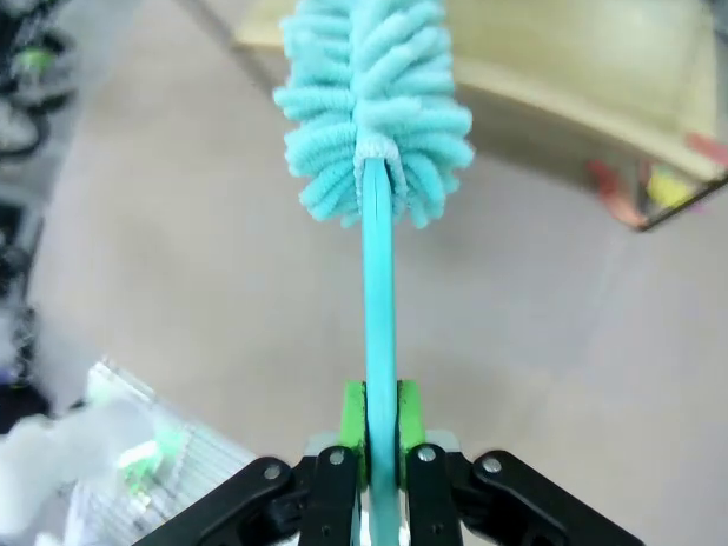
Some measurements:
[request] Would the duster handle at pixel (377, 331) be more than 6 centimetres from the camera in this shot?
[reply] Yep.
[request] Can you tell me whether the spot at (143, 14) or the spot at (103, 534) is closer to the camera?
[reply] spot at (143, 14)
[request] What distance is the spot at (232, 365) from the camera at? (in centimeters) Just the number.
[reply] 46
[request] the spot at (538, 358) vs the spot at (83, 242), which is further away
[reply] spot at (83, 242)
[request] What's the camera's distance to the spot at (534, 405)? (in centimeters) Just the number.
[reply] 39
